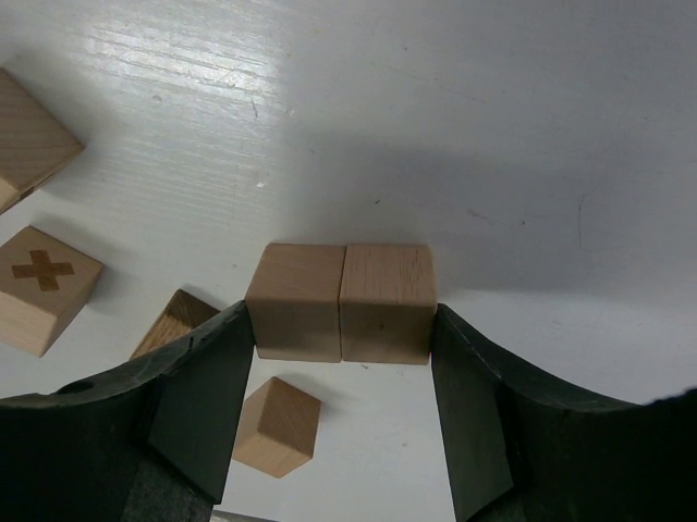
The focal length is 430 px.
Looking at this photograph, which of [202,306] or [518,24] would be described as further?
[202,306]

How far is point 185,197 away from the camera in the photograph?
147mm

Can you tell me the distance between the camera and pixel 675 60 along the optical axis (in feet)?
0.358

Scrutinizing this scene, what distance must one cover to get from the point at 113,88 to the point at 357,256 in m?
0.090

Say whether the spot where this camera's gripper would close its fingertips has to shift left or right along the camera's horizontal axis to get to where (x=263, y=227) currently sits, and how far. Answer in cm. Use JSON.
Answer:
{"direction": "left", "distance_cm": 2.8}

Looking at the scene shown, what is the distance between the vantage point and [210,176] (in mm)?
141

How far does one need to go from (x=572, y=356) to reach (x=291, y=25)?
0.164m

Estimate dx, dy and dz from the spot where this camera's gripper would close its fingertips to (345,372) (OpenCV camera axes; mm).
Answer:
(0, 34, 49)

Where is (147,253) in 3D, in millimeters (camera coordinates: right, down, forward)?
(-81, -2, 164)

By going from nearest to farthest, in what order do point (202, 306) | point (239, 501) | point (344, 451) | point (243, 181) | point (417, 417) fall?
point (243, 181) < point (202, 306) < point (417, 417) < point (344, 451) < point (239, 501)

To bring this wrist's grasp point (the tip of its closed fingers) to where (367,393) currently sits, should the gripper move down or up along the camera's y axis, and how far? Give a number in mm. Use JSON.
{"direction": "down", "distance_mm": 46}

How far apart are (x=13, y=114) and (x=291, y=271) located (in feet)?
0.301

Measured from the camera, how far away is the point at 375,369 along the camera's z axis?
0.639 feet

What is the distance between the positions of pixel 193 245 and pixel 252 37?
78 mm

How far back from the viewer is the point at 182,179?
142 mm

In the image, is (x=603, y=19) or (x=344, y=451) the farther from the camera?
(x=344, y=451)

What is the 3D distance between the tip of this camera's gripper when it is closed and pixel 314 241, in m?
0.027

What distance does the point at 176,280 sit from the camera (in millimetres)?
171

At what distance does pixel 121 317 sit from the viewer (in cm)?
18.7

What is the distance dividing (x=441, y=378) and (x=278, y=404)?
100mm

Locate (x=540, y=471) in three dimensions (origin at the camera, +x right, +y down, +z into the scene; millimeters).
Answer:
(26, 30, 59)

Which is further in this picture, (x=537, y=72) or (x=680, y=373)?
(x=680, y=373)

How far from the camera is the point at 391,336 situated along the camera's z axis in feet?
0.454

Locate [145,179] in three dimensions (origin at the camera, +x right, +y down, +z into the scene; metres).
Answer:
(-0.072, -0.027, 0.144)

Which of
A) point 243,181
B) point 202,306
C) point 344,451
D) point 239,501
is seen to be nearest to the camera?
point 243,181

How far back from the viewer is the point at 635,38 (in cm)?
10.7

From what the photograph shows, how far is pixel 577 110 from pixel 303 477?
0.251m
